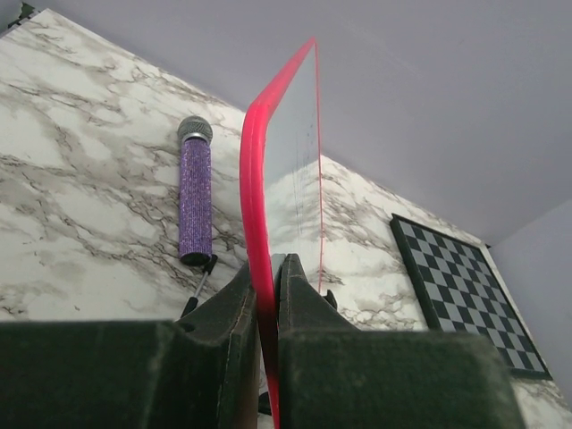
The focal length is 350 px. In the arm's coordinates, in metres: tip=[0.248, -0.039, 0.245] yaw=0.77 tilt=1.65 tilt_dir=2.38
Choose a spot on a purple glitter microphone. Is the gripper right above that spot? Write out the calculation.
Purple glitter microphone: at (195, 131)
Where the gripper would land: (273, 262)
Error right in the image ≈ -0.031 m
Error up in the image ≈ 0.344 m
Image right, in the arm's axes = (cos(yaw), sin(yaw)) = (cos(0.77), sin(0.77)) = (0.718, 0.696)
Image up, in the arm's axes = (-sin(yaw), cos(yaw)) = (-0.696, 0.718)
Move = error right × image right + error up × image up = -0.031 × (0.718, 0.696) + 0.344 × (-0.696, 0.718) = (-0.262, 0.225) m
New position = tip + move = (0.248, -0.039) + (-0.262, 0.225) = (-0.014, 0.186) m
Distance to move = √((-0.262)² + 0.225²) = 0.345 m
Lined up (within 0.02 m)? 0.345 ≥ 0.02, so no
